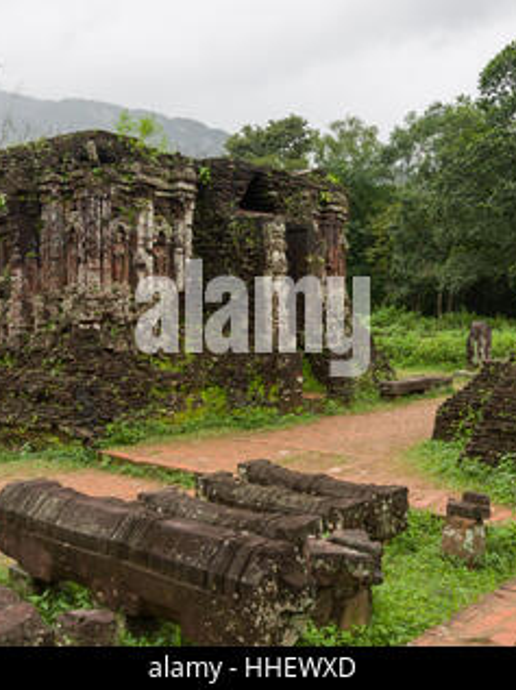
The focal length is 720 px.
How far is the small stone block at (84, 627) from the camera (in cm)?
319.5
